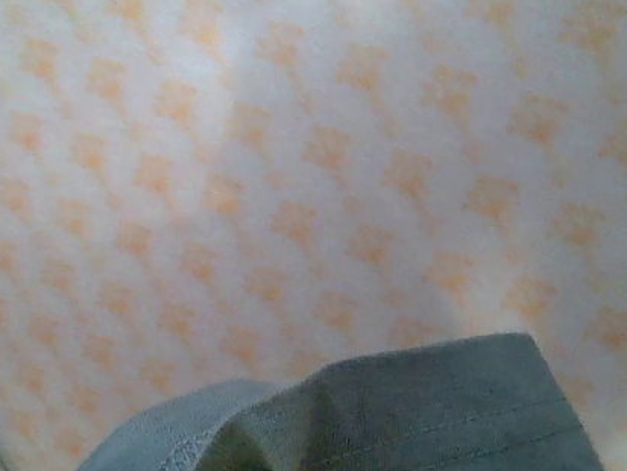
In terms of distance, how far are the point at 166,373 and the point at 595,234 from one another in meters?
0.570

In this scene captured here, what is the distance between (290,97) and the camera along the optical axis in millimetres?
672

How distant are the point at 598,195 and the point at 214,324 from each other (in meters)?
0.477

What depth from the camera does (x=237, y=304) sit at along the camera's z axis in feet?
2.490

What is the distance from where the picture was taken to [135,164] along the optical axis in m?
0.739

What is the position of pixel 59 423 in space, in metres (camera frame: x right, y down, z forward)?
(-0.397, 0.293, 0.893)

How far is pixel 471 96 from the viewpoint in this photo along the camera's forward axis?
62.6cm

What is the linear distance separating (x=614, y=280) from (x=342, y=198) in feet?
1.002

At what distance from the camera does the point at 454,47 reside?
61.8 cm

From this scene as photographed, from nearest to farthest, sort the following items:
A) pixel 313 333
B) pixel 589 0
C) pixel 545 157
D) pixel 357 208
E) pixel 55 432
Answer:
pixel 589 0
pixel 545 157
pixel 357 208
pixel 313 333
pixel 55 432

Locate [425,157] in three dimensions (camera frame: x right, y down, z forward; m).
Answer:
(0.121, -0.084, 0.654)

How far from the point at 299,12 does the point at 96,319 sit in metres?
0.490

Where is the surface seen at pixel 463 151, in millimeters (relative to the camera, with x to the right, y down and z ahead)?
(159, -88, 642)

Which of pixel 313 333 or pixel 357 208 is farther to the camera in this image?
pixel 313 333

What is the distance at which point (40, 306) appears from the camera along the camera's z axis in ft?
2.748

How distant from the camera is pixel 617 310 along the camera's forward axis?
64.6 cm

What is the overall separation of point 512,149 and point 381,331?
0.842 feet

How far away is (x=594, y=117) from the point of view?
0.604 m

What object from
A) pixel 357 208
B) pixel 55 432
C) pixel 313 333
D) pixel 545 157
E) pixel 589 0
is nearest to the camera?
pixel 589 0

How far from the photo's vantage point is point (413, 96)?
0.640 metres

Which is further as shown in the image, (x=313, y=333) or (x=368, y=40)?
(x=313, y=333)

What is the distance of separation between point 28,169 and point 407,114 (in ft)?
1.633
